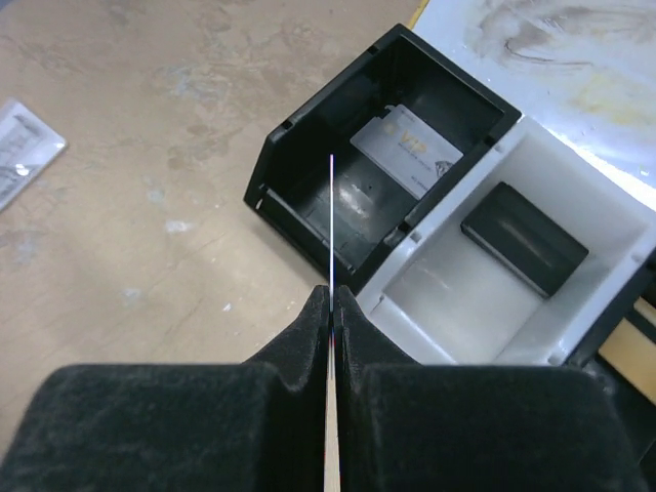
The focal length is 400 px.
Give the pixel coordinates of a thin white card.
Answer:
(331, 220)

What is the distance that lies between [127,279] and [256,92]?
0.210 m

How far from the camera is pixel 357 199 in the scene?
351mm

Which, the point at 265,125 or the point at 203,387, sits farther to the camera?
the point at 265,125

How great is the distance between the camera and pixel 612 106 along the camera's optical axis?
31.2 cm

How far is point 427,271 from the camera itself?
1.095 ft

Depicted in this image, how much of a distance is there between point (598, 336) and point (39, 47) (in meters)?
0.561

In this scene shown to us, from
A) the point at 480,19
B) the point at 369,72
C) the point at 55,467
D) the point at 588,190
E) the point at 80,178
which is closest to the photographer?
the point at 55,467

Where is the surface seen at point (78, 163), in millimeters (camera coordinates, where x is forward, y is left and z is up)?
(373, 241, 83)

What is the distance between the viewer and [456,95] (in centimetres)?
31.4

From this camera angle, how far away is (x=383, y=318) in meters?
0.286

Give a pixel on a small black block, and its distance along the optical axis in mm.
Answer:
[524,237], 325 mm

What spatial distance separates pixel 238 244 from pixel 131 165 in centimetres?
13.1

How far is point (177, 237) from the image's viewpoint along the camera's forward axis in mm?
352

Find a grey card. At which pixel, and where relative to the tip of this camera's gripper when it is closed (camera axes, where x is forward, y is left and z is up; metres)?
(407, 150), offset (0.209, -0.066, 0.106)

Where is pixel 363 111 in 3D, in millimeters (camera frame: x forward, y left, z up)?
(344, -24, 120)

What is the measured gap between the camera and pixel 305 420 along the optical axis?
5.3cm

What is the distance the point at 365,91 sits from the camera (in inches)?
12.80

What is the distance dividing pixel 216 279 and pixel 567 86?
32.8 cm

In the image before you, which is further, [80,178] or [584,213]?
[80,178]
